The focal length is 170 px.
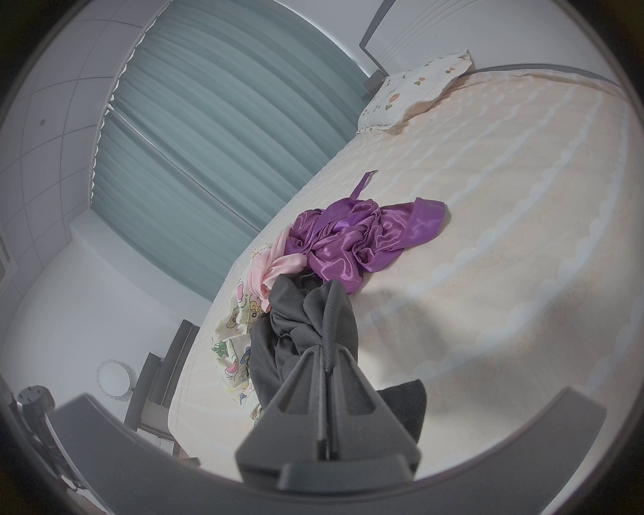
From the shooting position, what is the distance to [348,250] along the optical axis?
22.0 cm

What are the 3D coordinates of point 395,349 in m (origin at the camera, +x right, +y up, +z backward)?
(0.070, -0.086, -0.144)

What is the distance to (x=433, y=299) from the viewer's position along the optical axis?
5.69 inches

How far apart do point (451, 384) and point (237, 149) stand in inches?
69.56

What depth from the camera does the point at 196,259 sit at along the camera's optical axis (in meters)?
1.965

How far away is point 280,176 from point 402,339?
1.589 meters

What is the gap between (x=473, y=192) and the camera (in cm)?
16.3

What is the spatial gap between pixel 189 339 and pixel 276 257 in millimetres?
2643

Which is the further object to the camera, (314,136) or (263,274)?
(314,136)

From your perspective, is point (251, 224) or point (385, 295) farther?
point (251, 224)

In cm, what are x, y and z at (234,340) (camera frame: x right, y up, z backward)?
(-15.1, -14.3, -26.6)

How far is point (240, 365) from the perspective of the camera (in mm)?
247

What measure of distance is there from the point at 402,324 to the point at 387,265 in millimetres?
78

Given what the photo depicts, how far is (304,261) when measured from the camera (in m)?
0.251

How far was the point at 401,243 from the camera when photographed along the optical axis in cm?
19.5

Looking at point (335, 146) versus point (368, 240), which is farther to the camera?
point (335, 146)

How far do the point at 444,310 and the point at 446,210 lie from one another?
0.423ft

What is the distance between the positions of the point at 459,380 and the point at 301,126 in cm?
162.7

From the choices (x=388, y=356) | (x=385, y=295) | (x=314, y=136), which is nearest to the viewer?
(x=388, y=356)

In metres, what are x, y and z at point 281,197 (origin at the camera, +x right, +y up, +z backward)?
(-0.376, 0.566, -1.568)

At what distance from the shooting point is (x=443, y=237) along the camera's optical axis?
0.171 metres

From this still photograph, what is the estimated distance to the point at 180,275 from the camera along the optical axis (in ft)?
6.973

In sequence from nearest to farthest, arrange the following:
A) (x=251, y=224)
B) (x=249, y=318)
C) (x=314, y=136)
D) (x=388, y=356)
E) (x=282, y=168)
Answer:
(x=388, y=356) → (x=249, y=318) → (x=314, y=136) → (x=282, y=168) → (x=251, y=224)
